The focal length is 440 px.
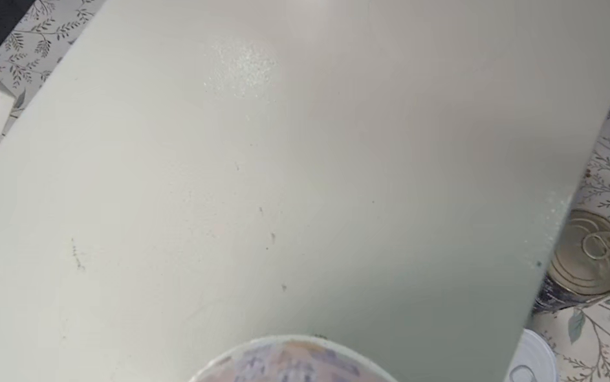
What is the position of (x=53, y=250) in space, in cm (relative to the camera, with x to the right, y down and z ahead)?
(-9.7, 2.2, 16.1)

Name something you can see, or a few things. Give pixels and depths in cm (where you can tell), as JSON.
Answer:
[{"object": "pink label", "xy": [291, 376]}, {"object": "dark can", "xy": [586, 254], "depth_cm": 39.2}]

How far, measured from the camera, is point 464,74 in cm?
17.8

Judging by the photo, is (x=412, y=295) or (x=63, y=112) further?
(x=63, y=112)

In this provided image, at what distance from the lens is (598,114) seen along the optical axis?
0.168 m

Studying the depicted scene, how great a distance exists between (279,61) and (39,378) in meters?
0.145

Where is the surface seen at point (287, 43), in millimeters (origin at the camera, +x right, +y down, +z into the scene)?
(-8, -57, 189)

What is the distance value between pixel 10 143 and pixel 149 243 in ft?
0.254

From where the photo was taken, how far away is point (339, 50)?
186 millimetres

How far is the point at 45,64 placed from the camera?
63.7 centimetres

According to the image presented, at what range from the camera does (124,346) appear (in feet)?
0.482

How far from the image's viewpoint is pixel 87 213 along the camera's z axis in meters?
0.166

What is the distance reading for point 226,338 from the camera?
146 millimetres

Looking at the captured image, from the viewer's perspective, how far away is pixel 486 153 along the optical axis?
16.5cm

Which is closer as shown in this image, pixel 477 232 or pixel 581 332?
pixel 477 232

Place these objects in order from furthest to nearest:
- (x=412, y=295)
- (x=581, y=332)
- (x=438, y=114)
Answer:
(x=581, y=332)
(x=438, y=114)
(x=412, y=295)

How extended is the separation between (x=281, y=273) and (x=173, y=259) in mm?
41

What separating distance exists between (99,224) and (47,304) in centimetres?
3.3
